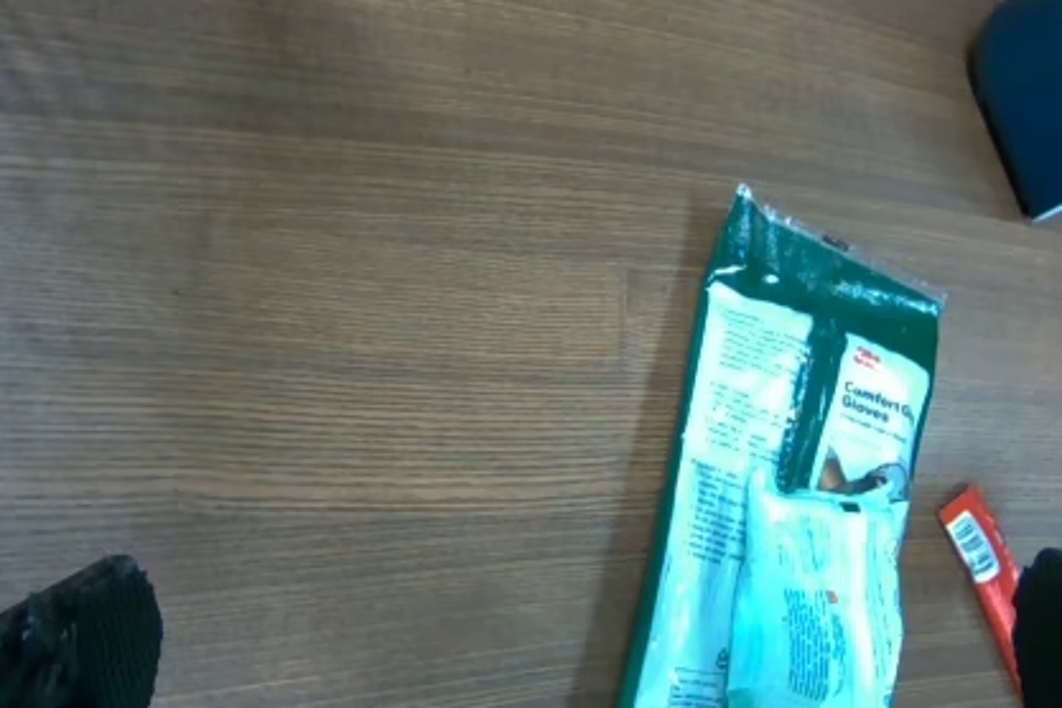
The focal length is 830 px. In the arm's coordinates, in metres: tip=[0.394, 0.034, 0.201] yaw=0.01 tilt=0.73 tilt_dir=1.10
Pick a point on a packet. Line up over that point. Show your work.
Packet: at (816, 332)
Going straight down, the gripper lands at: (348, 505)
Error right in the picture ≈ 0.196 m
Error up in the picture ≈ 0.075 m
Picture right, in the arm's axes = (cos(yaw), sin(yaw)) = (cos(0.01), sin(0.01)) = (1.000, 0.010)
Picture up, in the arm's axes = (-sin(yaw), cos(yaw)) = (-0.010, 1.000)
Move = error right × picture right + error up × picture up = 0.196 × (1.000, 0.010) + 0.075 × (-0.010, 1.000) = (0.195, 0.077) m
Target = tip + move = (0.394, 0.034) + (0.195, 0.077) = (0.589, 0.111) m
Length of the move = √(0.195² + 0.077²) = 0.210 m
Lined up before the move (within 0.02 m)? 0.210 ≥ 0.02, so no
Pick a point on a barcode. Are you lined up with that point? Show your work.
Barcode: at (969, 536)
Going straight down, the gripper lands at: (348, 505)
Error right in the picture ≈ 0.295 m
Error up in the picture ≈ -0.017 m
Picture right, in the arm's axes = (cos(yaw), sin(yaw)) = (cos(0.01), sin(0.01)) = (1.000, 0.010)
Picture up, in the arm's axes = (-sin(yaw), cos(yaw)) = (-0.010, 1.000)
Move = error right × picture right + error up × picture up = 0.295 × (1.000, 0.010) + (-0.017) × (-0.010, 1.000) = (0.295, -0.014) m
Target = tip + move = (0.394, 0.034) + (0.295, -0.014) = (0.689, 0.020) m
Length of the move = √(0.295² + (-0.014)²) = 0.295 m
Lined up (within 0.02 m)? 0.295 ≥ 0.02, so no
